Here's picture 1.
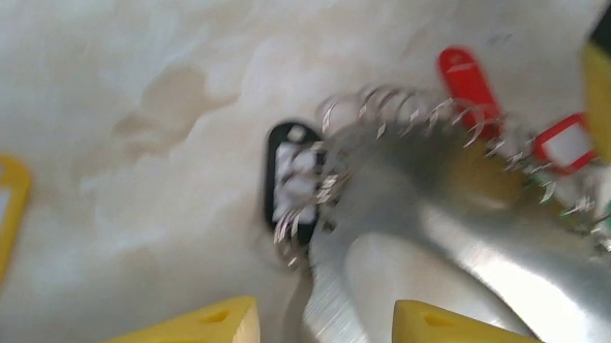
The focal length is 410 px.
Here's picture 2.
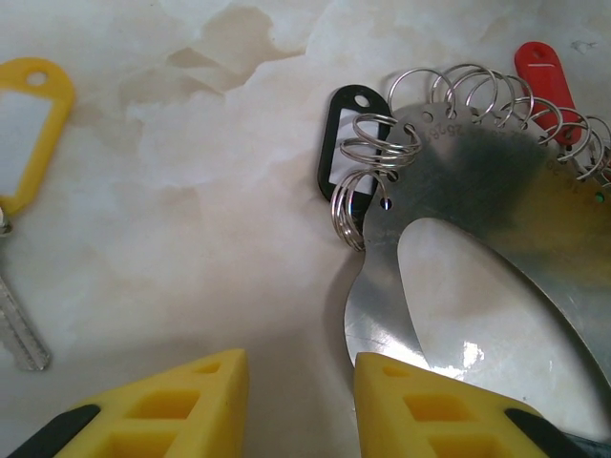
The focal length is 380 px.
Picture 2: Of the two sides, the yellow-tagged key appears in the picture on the left.
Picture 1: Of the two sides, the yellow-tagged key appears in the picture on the left.
